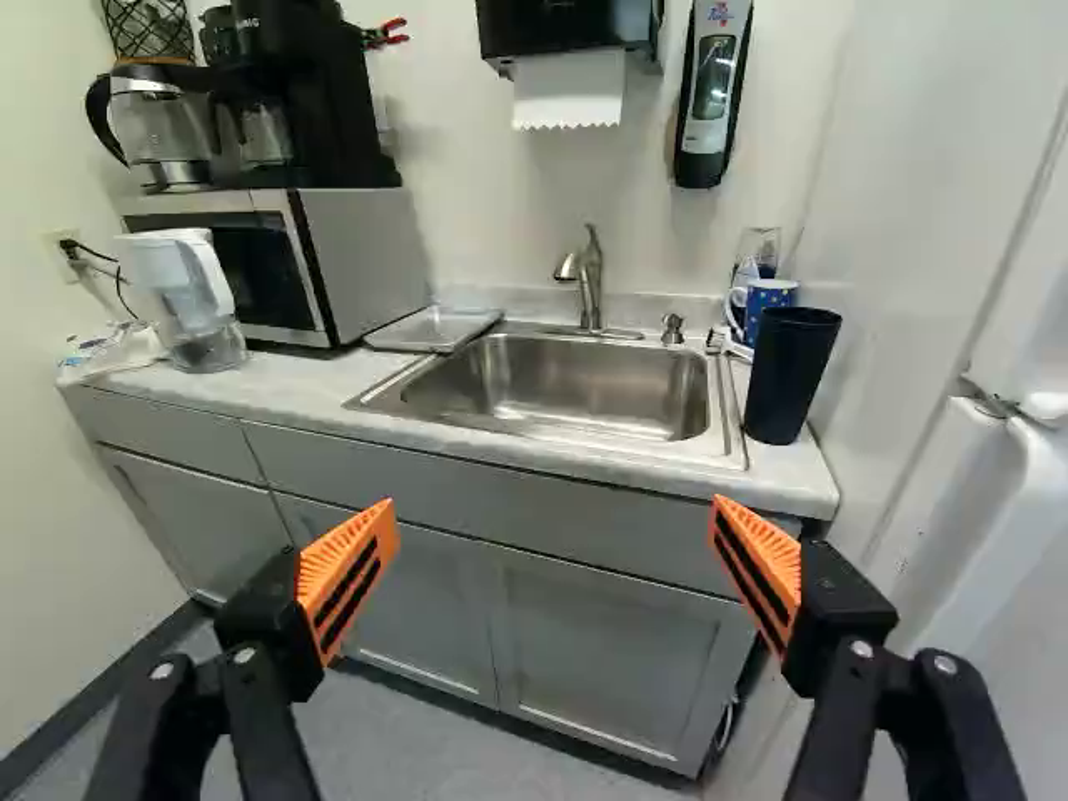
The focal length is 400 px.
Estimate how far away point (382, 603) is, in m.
0.877
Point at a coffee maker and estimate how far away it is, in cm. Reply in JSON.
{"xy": [287, 95], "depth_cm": 75.5}
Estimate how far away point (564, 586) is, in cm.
68.0
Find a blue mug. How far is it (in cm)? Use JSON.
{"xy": [765, 292], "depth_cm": 75.0}
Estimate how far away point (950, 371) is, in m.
0.293
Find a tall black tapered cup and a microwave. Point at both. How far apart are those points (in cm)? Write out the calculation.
Tall black tapered cup: pixel (795, 341), depth ~ 45.8 cm
Microwave: pixel (324, 266), depth ~ 77.0 cm
Offset across the image ~ 75.5 cm
Depth offset = 77.0 - 45.8 = 31.2 cm
Distance = sqrt(offset across the image**2 + depth offset**2) = sqrt(75.5**2 + 31.2**2) = 81.7 cm
